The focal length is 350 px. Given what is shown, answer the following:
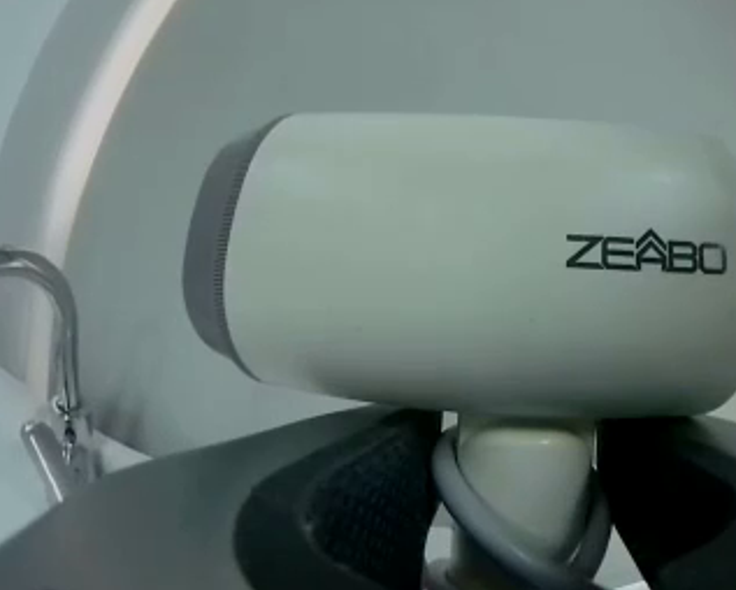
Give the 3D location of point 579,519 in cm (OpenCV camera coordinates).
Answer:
(4.4, 5.7, 6.9)

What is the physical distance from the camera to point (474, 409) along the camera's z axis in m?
0.073

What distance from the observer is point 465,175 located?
6.1 cm

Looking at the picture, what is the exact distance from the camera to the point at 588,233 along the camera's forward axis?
0.051 meters

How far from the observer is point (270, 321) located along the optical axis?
0.078 meters

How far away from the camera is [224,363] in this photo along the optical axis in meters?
0.531

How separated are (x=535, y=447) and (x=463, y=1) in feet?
2.101

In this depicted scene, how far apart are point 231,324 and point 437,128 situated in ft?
0.201

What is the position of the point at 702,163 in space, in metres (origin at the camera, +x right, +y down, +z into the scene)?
(0.063, -0.024, 0.043)

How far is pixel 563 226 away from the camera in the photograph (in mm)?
53

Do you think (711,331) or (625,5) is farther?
(625,5)

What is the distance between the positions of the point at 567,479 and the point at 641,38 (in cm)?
80.4

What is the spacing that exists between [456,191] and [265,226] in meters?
0.041

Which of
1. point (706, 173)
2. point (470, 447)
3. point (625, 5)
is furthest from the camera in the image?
point (625, 5)

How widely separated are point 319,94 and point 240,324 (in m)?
0.494

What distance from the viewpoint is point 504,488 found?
0.074 metres

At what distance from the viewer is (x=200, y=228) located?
0.087m

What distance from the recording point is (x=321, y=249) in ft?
0.232

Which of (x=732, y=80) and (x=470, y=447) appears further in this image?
(x=732, y=80)

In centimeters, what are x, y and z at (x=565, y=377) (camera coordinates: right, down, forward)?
(3.5, 1.7, 5.7)

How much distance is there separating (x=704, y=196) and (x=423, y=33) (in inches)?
22.24

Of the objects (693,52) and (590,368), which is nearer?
(590,368)

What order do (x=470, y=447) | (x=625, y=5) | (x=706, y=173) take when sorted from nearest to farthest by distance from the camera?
1. (x=706, y=173)
2. (x=470, y=447)
3. (x=625, y=5)
